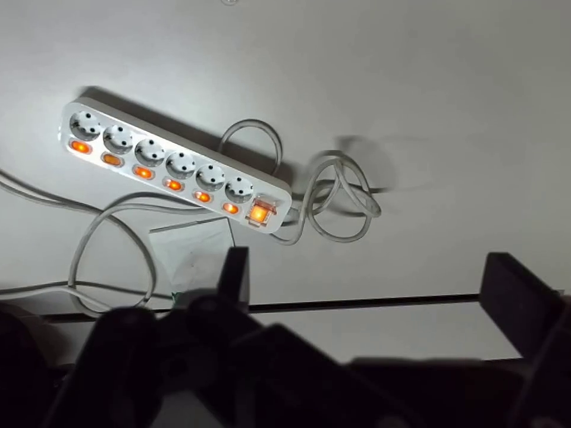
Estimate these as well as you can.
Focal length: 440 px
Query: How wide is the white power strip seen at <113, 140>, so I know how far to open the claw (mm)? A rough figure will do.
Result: Approximately 78 millimeters
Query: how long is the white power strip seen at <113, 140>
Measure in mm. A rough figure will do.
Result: Approximately 312 millimeters
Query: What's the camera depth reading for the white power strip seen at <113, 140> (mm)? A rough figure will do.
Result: Approximately 574 millimeters
